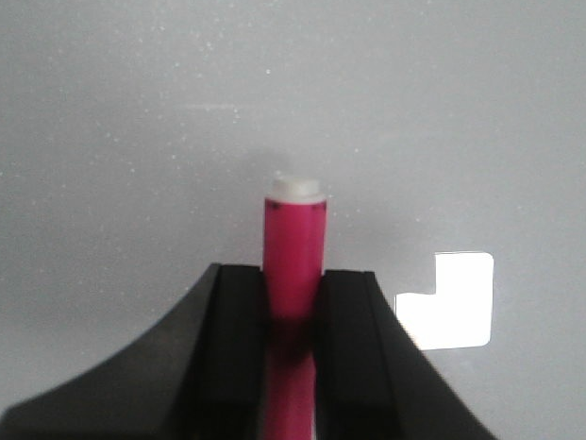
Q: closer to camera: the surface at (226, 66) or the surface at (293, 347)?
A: The surface at (293, 347), by the look of it.
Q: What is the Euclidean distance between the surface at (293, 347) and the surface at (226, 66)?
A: Around 0.093 metres.
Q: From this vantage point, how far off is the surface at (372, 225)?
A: I'd say 0.166 metres.
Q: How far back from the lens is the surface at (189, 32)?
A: Depth: 0.148 metres.
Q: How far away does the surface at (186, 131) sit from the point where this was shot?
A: 0.154 metres from the camera.
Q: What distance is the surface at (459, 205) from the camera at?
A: Somewhere near 0.167 metres.
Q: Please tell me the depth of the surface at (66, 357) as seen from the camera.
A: Close to 0.166 metres.
